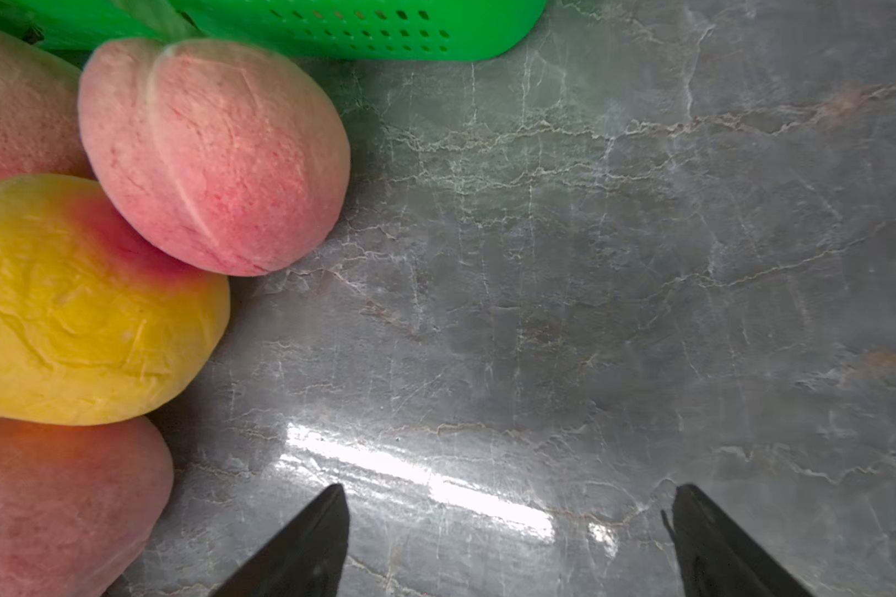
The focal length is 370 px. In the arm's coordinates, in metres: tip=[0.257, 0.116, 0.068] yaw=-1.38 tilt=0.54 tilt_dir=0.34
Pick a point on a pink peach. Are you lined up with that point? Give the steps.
Pink peach: at (210, 157)
Where the gripper would land: (519, 436)
Offset right in the picture ≈ -0.087 m
Offset up in the picture ≈ 0.088 m
Picture right, in the arm's axes = (cos(yaw), sin(yaw)) = (cos(-1.38), sin(-1.38)) = (0.190, -0.982)
Picture up, in the arm's axes = (-sin(yaw), cos(yaw)) = (0.982, 0.190)
Move = offset right * picture right + offset up * picture up = -0.087 * (0.190, -0.982) + 0.088 * (0.982, 0.190) = (0.070, 0.102) m
Goal = tip + move = (0.257, 0.116) + (0.070, 0.102) = (0.327, 0.218) m
Distance to move = sqrt(0.070^2 + 0.102^2) = 0.124 m
Lined up (within 0.02 m)? 0.124 >= 0.02, so no
